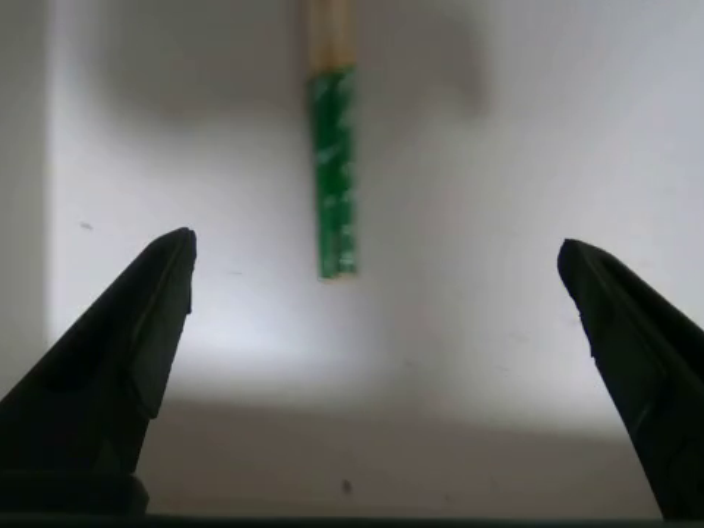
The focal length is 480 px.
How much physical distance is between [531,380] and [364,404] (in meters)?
0.08

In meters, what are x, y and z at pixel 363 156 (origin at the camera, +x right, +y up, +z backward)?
(0.004, 0.039, -0.172)

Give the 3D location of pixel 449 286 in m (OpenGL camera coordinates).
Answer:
(0.040, -0.009, -0.201)

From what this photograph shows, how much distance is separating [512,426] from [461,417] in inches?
1.13

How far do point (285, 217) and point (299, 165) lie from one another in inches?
0.81

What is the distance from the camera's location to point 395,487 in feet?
0.79

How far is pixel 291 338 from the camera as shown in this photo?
0.20m

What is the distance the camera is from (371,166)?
6.87 inches

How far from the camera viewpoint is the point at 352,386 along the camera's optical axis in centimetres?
21.3

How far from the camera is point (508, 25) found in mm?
163

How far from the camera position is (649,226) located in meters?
0.20

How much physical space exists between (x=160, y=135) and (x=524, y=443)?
219 millimetres

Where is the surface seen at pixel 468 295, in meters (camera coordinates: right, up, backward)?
(0.049, -0.013, -0.204)

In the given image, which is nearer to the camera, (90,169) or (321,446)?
(90,169)

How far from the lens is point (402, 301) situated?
0.657 ft

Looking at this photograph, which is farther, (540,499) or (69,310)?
(540,499)

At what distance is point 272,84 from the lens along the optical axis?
0.16 metres

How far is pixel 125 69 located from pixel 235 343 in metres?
0.11

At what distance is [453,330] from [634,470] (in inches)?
5.91

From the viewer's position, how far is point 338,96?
157mm
